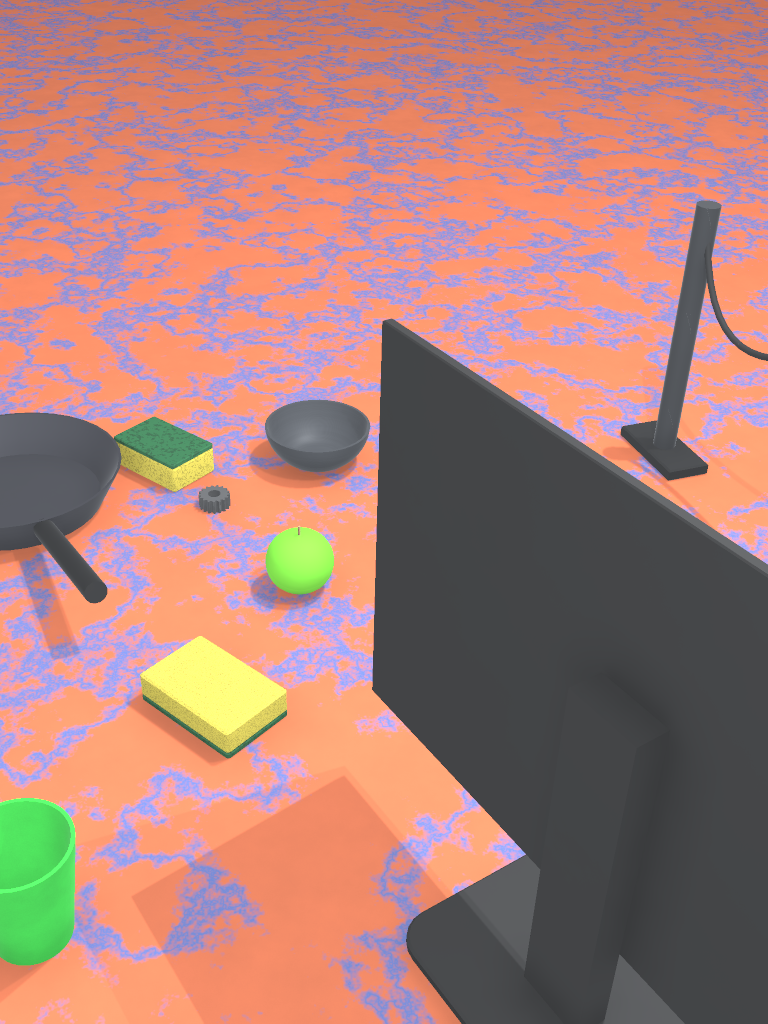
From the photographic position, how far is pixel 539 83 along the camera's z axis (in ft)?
9.477

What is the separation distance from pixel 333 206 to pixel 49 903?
1.570 metres

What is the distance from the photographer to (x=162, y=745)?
3.268 ft

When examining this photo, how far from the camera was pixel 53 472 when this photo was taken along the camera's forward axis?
134.2 cm

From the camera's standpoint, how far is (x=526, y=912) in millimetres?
853

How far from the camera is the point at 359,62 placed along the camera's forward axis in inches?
118.86

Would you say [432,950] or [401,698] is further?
[401,698]

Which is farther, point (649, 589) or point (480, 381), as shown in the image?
point (480, 381)

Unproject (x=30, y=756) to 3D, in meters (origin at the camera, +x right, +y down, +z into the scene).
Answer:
(-0.298, 0.206, 0.982)

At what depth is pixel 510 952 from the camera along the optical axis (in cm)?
82.5

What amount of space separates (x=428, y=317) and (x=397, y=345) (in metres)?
0.994

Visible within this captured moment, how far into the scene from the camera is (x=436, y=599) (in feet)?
2.660

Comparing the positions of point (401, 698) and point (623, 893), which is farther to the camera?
point (401, 698)

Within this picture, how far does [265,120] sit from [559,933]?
216.7 cm

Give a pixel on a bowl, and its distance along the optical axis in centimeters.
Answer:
(317, 434), 141.6 centimeters

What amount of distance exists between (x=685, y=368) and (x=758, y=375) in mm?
312

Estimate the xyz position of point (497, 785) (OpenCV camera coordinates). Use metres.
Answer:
(0.080, 0.192, 0.816)

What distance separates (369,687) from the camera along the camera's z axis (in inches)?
41.84
